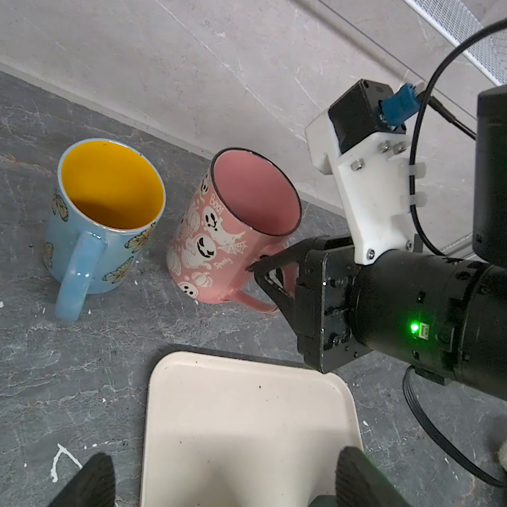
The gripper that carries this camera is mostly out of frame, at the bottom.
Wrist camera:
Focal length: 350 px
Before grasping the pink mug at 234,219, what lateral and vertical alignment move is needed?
0.6 cm to the right, 0.4 cm up
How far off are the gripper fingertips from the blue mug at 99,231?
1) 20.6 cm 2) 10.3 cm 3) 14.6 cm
1
